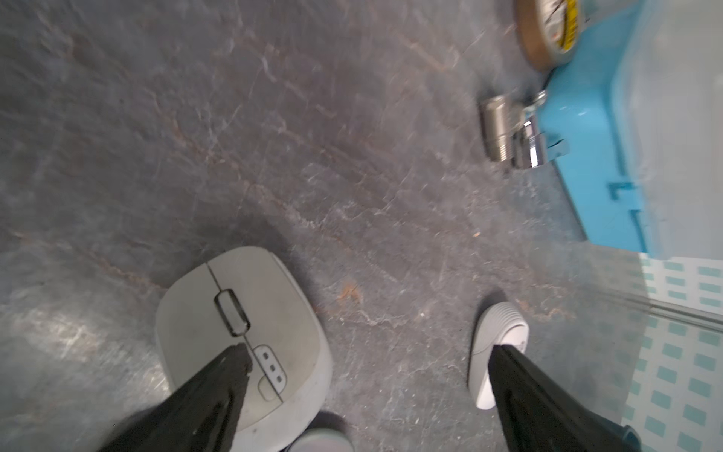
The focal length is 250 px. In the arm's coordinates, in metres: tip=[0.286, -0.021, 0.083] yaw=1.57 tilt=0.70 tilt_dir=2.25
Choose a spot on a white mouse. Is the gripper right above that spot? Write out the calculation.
White mouse: at (239, 300)
Spot straight below the gripper: (319, 318)
Offset right in the image ≈ -0.037 m
Offset up in the image ≈ 0.015 m
Image right, in the arm's axes = (cos(yaw), sin(yaw)) = (cos(1.57), sin(1.57)) = (0.001, 1.000)
Image up, in the arm's axes = (-sin(yaw), cos(yaw)) = (-1.000, 0.001)
Move = offset right · image right + offset up · image up = -0.037 · (0.001, 1.000) + 0.015 · (-1.000, 0.001) = (-0.015, -0.037) m
Goal = tip + move = (0.286, -0.021) + (-0.015, -0.037) = (0.271, -0.058) m
Length of the move = √((-0.015)² + (-0.037)²) = 0.040 m
Lined up (within 0.02 m)? 0.040 ≥ 0.02, so no
